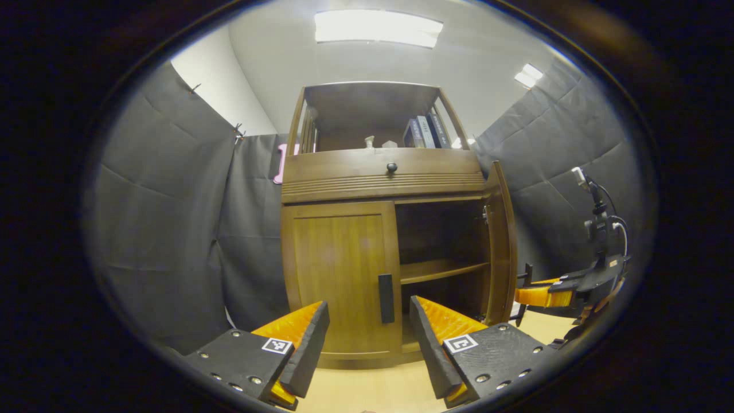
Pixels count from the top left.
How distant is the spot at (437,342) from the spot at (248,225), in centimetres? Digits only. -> 124.5
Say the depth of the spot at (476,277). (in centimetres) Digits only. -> 52.8
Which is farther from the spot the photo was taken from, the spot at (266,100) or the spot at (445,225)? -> spot at (266,100)
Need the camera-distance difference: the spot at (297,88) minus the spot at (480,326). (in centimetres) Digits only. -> 197.9
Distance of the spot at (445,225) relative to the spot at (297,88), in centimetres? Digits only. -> 286.0
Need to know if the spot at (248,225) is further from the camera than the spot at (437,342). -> Yes.
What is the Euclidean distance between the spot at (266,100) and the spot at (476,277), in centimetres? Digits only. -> 348.8
